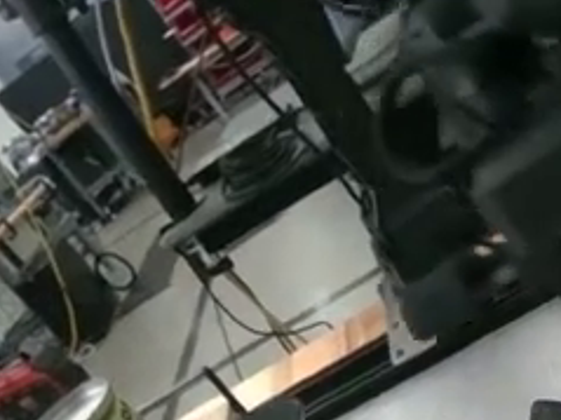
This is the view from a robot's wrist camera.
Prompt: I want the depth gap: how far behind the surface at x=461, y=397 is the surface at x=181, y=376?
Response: Relative to the surface at x=461, y=397, the surface at x=181, y=376 is further back by 271 centimeters.

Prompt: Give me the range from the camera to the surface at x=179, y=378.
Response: The surface at x=179, y=378 is at a depth of 333 centimeters.

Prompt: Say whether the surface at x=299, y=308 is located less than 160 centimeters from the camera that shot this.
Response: no

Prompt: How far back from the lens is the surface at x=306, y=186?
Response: The surface at x=306, y=186 is at a depth of 107 centimeters.

